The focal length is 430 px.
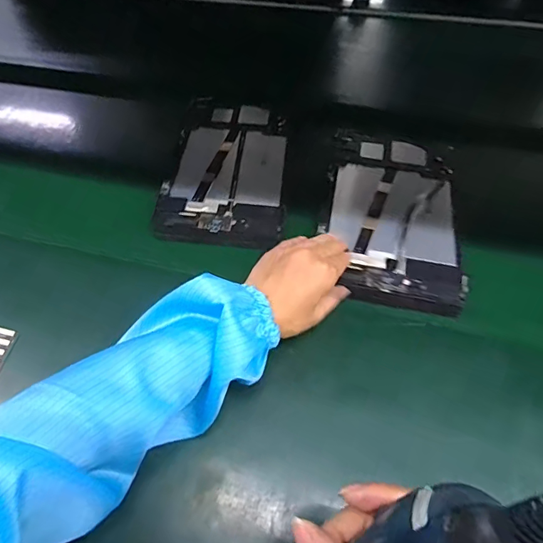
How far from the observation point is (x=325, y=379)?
407 millimetres

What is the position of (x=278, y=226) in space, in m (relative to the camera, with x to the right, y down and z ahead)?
(0.006, -0.051, 0.476)

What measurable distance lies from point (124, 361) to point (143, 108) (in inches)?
24.58

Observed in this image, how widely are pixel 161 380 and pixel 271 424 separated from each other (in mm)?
126

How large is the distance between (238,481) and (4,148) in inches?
24.25

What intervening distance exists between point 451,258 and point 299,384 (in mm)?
208

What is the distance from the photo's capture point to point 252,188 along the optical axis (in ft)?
2.318

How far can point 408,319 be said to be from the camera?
43.4 cm

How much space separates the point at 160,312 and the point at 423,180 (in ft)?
1.155

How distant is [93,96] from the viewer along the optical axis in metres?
0.747

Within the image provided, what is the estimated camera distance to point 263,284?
0.381m

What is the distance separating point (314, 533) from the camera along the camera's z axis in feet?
0.783

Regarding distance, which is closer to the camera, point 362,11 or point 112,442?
point 112,442

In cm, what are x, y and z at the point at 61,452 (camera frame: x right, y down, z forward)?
(-13.2, 11.3, 25.9)

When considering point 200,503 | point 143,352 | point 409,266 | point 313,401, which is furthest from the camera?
point 409,266

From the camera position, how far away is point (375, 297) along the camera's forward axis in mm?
442

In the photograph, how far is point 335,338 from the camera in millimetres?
426

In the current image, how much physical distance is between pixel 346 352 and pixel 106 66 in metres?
0.692

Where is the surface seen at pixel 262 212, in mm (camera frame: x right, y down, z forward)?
(-11, -69, 486)

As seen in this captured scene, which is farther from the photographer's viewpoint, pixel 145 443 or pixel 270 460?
pixel 270 460

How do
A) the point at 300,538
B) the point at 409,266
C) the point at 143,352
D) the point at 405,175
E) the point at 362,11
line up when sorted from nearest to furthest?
the point at 300,538, the point at 143,352, the point at 409,266, the point at 405,175, the point at 362,11

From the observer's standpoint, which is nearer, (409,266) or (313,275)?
(313,275)

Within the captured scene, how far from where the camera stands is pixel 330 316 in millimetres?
436
